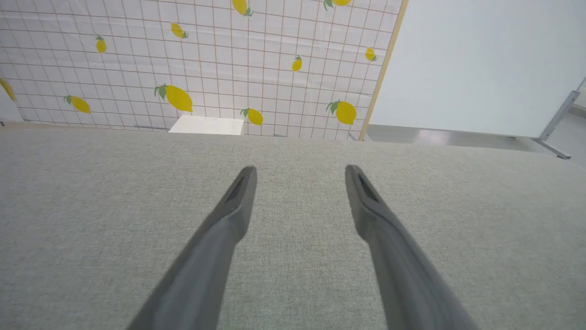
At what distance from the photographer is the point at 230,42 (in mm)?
637

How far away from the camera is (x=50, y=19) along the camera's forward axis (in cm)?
56.3

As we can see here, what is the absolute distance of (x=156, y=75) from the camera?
0.67 metres

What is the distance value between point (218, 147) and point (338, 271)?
19.4cm

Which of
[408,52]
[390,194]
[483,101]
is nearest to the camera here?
[390,194]

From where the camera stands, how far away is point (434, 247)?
7.33 inches

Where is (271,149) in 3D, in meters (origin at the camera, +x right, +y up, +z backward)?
(-0.025, 0.011, -0.288)

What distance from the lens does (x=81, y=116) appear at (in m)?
0.72

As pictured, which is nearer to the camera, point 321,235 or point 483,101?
point 321,235

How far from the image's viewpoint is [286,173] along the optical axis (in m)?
0.25

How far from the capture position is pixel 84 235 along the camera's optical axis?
161mm

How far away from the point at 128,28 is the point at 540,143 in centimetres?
181.8

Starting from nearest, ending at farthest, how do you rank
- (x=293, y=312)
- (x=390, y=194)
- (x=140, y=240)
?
1. (x=293, y=312)
2. (x=140, y=240)
3. (x=390, y=194)

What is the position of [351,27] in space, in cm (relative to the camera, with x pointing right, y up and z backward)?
(16.9, 36.9, -63.5)

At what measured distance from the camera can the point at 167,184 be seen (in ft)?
0.70

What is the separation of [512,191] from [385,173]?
16.4 centimetres

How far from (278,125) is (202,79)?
281 millimetres

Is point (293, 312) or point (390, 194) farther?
point (390, 194)

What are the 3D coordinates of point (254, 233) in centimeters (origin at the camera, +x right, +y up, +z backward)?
(-2.9, -5.9, -17.9)

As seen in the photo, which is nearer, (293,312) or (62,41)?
(293,312)

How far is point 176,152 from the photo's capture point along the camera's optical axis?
0.26m

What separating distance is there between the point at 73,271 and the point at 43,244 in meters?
0.04

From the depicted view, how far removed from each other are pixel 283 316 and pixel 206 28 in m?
0.69
